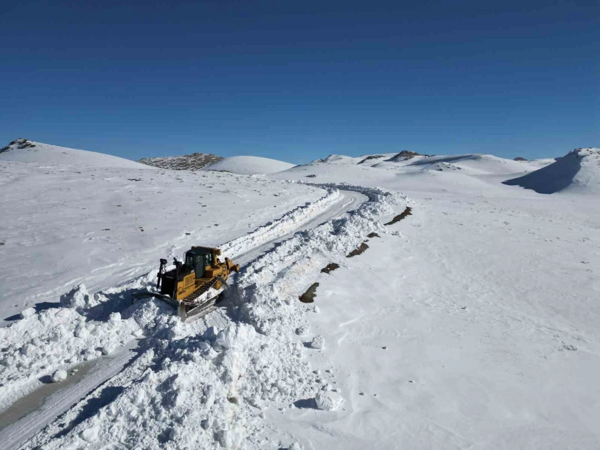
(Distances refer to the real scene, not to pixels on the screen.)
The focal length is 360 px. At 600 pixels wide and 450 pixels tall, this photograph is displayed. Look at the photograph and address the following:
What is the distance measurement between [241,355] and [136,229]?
14.3 meters

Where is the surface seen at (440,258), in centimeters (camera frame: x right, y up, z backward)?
(811, -194, -2056)

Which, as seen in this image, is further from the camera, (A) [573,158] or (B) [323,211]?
(A) [573,158]

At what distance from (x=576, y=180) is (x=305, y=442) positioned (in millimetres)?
62154

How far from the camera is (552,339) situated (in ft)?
40.8

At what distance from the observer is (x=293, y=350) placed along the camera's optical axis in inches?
371

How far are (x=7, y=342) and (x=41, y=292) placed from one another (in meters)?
4.23

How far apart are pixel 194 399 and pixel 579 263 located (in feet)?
73.7

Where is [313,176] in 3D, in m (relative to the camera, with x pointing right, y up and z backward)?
(2.39, 8.77, -63.75)

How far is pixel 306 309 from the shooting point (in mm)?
12367

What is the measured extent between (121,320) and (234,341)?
3624 mm

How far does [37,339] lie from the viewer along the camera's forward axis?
8547 millimetres

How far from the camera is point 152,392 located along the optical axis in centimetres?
699

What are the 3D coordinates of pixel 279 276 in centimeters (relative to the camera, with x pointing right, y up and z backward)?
(-83, -210, -1445)

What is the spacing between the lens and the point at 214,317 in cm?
1127

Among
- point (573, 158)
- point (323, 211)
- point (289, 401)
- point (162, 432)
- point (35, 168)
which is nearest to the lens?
point (162, 432)

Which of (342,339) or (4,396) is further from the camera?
(342,339)

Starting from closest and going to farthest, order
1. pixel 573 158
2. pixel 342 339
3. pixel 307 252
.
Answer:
1. pixel 342 339
2. pixel 307 252
3. pixel 573 158

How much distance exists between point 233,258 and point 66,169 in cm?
3045

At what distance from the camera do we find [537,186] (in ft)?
190

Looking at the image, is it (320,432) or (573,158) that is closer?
(320,432)

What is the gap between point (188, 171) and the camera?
48.8 metres

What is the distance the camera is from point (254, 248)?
18.6 meters
